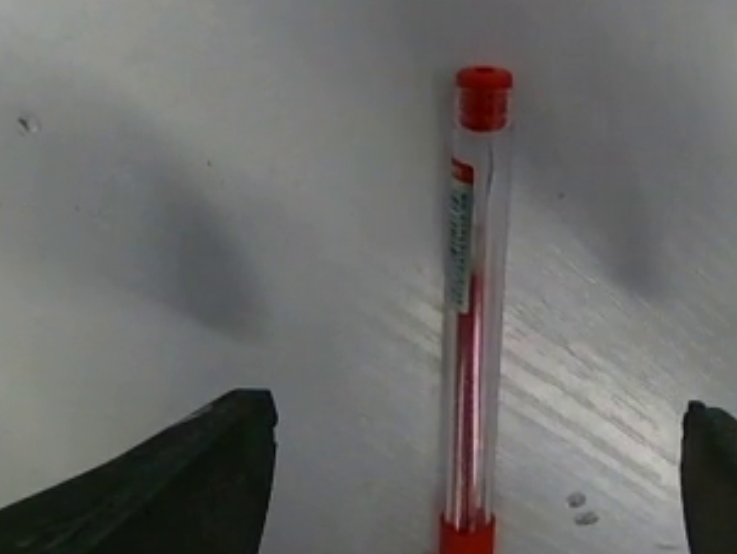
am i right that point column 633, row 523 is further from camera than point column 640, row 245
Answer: Yep.
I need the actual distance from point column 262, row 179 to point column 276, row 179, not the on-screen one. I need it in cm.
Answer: 0.2 centimeters.
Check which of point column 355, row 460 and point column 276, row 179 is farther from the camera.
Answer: Point column 355, row 460.
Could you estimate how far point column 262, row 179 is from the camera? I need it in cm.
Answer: 15.2 centimeters.
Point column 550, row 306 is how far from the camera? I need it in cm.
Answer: 16.1 centimeters.
